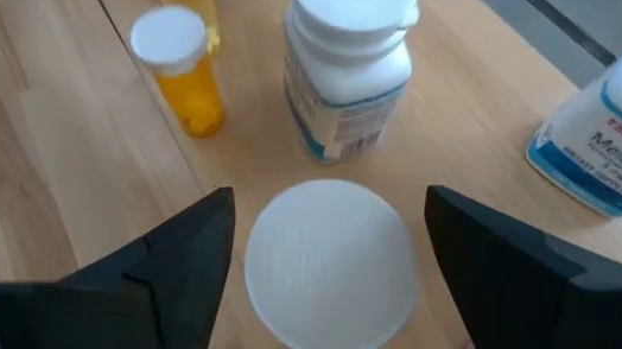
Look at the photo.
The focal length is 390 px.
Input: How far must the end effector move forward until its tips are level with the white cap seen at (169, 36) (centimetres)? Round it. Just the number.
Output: 4
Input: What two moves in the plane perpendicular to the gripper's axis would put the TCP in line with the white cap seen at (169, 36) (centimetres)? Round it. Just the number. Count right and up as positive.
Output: -5, 4
